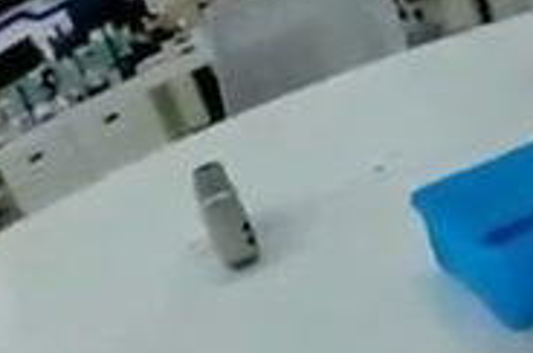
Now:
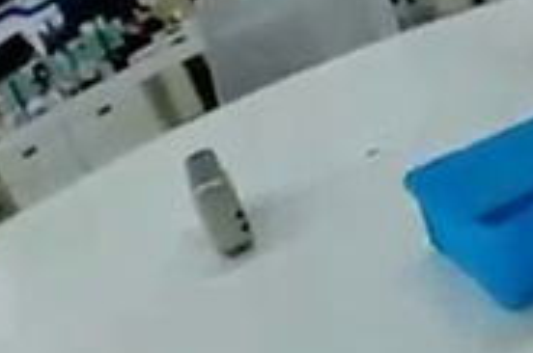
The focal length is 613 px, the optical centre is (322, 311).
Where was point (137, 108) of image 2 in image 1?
[144, 117]
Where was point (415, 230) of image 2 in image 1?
[420, 247]
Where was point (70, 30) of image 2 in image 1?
[79, 36]
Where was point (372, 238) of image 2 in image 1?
[377, 255]
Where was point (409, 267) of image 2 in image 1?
[415, 284]
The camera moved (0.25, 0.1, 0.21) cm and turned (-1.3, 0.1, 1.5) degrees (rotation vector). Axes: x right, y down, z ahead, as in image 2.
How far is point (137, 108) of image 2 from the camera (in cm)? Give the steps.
Match in image 1: (144, 117)
Lens distortion: too large to triangulate
Depth by eye ~ 244.4 cm
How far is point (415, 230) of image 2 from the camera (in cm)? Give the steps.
Match in image 1: (420, 247)
Lens distortion: small
With the camera's turn undone = (420, 247) rotated by (1.3, -0.1, -1.5) degrees = (417, 230)
Parallax in x = 417 - 415 = 2 px, too small to triangulate
Depth by eye ~ 44.1 cm
